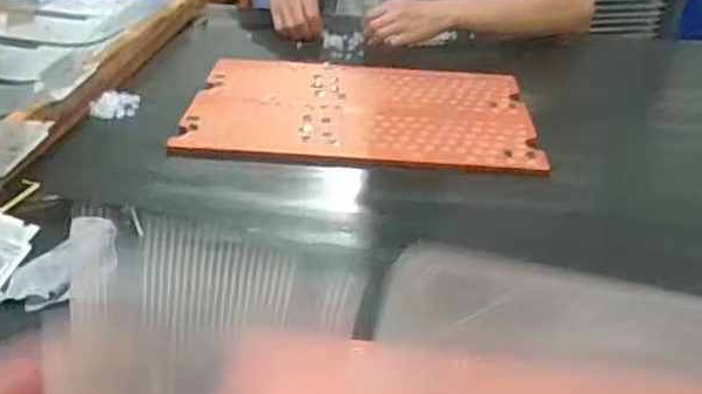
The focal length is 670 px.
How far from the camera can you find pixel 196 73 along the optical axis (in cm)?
94.7

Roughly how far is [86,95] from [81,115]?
0.033 meters

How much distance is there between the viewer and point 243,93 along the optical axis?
88.0 cm

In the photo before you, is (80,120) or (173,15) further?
(173,15)

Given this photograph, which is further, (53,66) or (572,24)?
(572,24)

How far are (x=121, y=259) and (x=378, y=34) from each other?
56.5 cm

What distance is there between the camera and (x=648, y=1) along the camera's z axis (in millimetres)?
2157

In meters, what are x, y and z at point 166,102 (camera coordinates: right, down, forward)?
(-0.237, -0.121, 0.862)

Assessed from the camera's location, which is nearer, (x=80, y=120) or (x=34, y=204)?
(x=34, y=204)

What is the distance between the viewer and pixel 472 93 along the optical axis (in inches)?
35.91

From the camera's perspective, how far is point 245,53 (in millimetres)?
1043

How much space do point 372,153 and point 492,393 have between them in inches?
14.35

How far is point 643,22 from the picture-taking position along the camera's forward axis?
2.200 metres

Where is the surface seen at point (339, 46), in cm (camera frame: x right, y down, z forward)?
(-1.8, -24.1, 107.6)

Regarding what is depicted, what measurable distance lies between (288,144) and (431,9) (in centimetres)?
37.1

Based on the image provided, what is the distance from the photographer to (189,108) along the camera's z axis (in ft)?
2.765

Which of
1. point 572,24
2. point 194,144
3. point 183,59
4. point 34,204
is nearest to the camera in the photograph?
point 34,204

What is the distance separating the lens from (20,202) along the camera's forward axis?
0.667m

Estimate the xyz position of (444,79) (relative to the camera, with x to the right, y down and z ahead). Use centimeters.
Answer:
(13.1, -16.6, 94.8)

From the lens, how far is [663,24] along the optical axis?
218.3 centimetres

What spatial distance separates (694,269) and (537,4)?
154.4 cm

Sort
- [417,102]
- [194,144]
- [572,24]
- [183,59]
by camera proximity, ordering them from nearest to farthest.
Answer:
1. [194,144]
2. [417,102]
3. [183,59]
4. [572,24]

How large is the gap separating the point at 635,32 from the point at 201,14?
1.615 m
